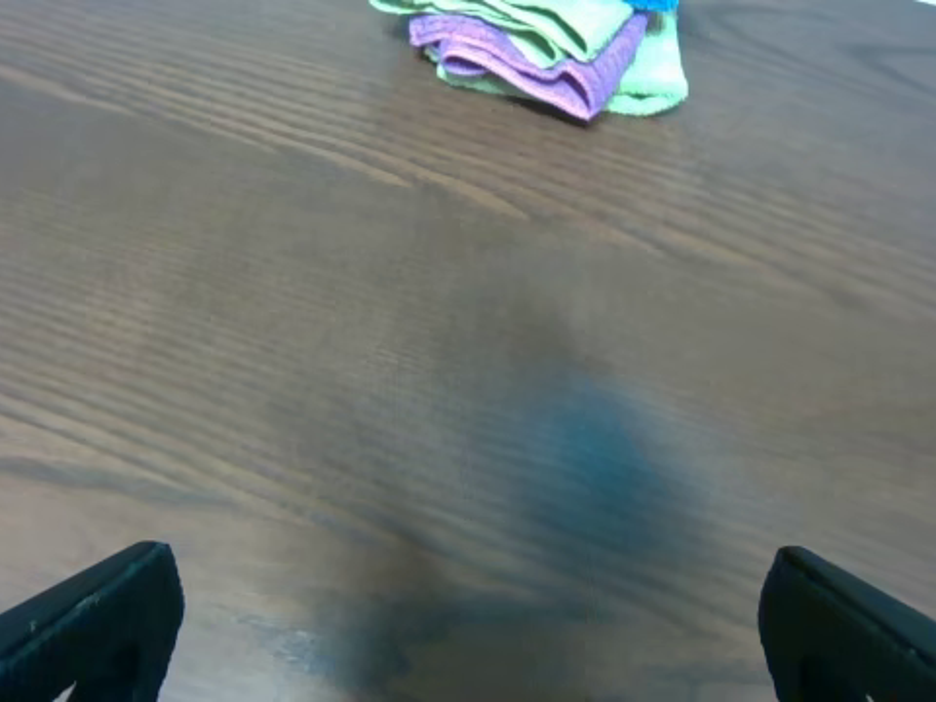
To be in line with the cloth at (574,86), the fingertips should slide 2 inches right.
The approach-axis offset between the TCP and the cloth at (574,86) is 12 inches.
For the arm to point straight at the cloth at (574,86), its up/down shift in the gripper's own frame is 2 inches up.
